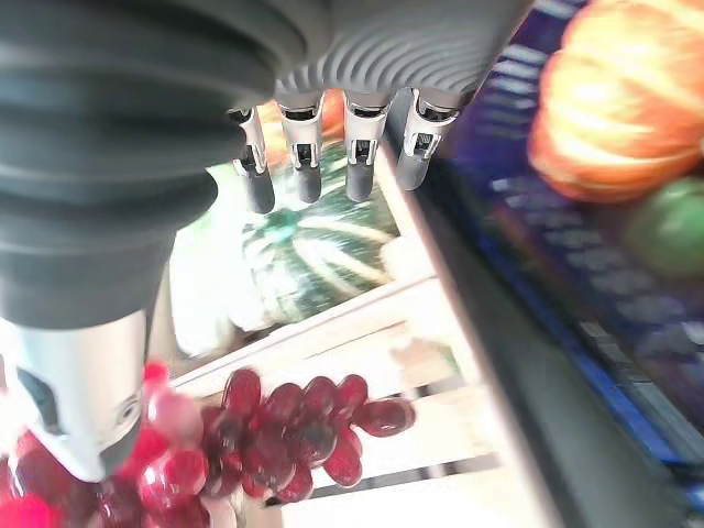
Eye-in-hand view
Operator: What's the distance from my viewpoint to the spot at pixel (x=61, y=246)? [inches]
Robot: 2.0 inches
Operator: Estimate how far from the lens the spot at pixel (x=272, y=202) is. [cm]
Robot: 17.5 centimetres
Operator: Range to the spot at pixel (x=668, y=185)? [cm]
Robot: 26.0 centimetres
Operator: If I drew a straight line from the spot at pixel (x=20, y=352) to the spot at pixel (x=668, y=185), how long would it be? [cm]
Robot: 37.3 centimetres
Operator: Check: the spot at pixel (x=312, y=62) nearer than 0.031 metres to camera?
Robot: No
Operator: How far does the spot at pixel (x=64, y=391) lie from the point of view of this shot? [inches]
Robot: 2.5 inches
